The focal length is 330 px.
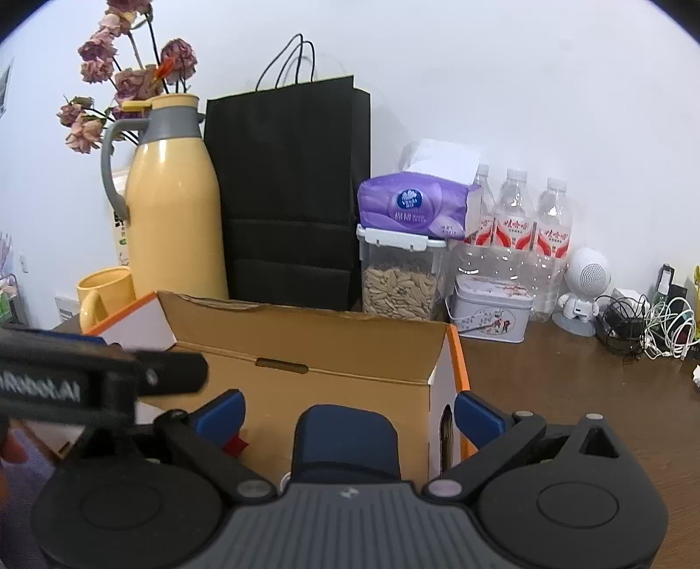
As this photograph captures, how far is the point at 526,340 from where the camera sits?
0.404 metres

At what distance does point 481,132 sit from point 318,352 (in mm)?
398

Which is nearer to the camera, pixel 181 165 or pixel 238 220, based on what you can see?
pixel 181 165

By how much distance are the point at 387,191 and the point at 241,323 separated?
8.84 inches

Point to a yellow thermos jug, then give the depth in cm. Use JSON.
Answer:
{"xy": [171, 206], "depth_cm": 32.7}

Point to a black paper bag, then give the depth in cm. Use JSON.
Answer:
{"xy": [289, 193], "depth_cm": 41.9}

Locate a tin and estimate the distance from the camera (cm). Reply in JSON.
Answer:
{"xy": [492, 313], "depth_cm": 38.7}

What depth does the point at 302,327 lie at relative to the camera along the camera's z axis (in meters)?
0.310

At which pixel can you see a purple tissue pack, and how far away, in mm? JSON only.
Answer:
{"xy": [411, 206], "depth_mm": 355}

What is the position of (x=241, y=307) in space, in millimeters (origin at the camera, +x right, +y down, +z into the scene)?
(-110, -9, 314)

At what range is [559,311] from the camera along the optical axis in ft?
1.504

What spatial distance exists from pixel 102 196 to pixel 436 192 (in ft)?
2.788

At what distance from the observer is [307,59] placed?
16.41 inches

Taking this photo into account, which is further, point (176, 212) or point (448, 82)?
point (448, 82)

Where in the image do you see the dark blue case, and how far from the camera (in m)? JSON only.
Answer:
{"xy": [346, 442], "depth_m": 0.199}

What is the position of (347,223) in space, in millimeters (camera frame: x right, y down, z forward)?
(-5, -120, 410)

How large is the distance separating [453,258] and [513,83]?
1.002ft

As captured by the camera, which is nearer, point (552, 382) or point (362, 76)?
point (552, 382)

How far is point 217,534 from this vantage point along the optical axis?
4.1cm

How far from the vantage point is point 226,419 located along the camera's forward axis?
0.110 m

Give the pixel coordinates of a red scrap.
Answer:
(236, 444)

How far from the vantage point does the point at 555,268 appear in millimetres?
416

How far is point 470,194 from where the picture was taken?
0.335 meters
